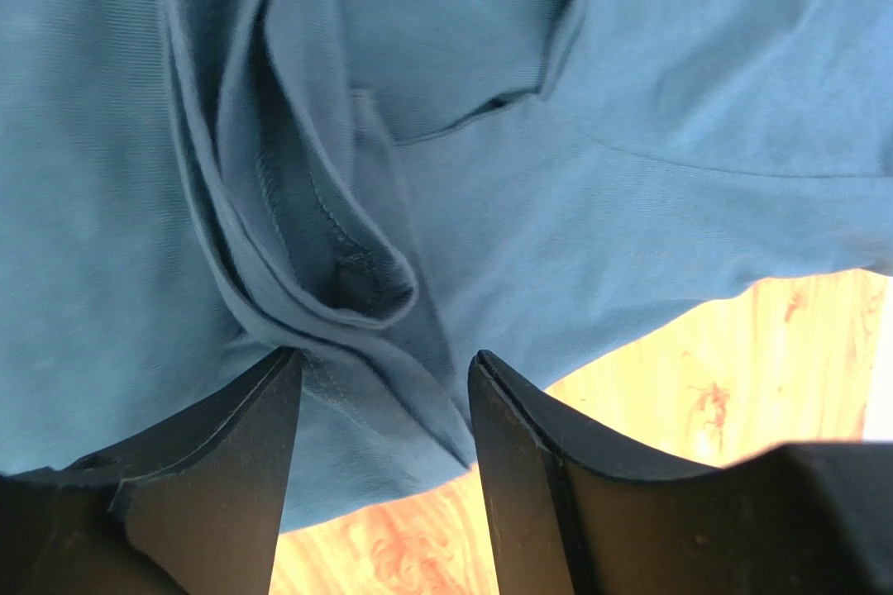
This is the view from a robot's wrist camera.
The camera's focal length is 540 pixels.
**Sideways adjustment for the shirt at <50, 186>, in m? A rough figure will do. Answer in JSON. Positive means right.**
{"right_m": -0.08}

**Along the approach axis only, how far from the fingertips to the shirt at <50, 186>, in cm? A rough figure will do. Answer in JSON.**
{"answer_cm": 2}

